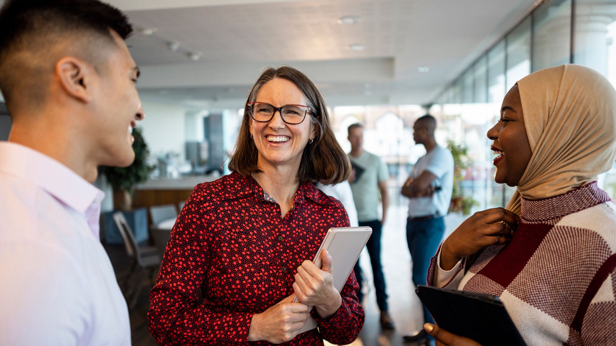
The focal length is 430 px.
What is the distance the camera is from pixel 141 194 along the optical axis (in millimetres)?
9180

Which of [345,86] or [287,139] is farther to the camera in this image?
[345,86]

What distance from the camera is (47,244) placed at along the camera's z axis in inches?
23.4

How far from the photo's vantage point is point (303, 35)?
5.14 m

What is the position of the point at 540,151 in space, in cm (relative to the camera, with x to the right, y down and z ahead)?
(56, -5, 102)

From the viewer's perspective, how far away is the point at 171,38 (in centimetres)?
528

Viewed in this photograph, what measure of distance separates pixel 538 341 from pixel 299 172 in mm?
935

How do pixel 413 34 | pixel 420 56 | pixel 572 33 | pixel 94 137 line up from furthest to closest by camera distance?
1. pixel 420 56
2. pixel 413 34
3. pixel 572 33
4. pixel 94 137

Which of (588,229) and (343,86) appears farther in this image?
(343,86)

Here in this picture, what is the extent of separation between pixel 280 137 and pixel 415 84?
27.4ft

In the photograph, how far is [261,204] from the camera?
1426 millimetres

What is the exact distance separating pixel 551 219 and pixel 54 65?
1.08 metres

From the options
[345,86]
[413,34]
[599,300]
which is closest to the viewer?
[599,300]

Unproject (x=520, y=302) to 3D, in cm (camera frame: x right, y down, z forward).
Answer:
(50, 30, 99)

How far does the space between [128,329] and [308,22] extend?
4.32m

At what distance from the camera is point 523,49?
450 cm

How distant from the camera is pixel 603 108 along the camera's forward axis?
96cm

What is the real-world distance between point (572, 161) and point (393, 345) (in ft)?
9.91

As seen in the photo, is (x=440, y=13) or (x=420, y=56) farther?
(x=420, y=56)

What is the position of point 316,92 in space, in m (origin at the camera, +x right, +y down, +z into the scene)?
(0.03, -0.30, 1.57)

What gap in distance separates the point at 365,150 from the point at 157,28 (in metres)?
2.69

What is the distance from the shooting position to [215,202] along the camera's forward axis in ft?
4.44

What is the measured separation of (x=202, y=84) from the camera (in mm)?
8250
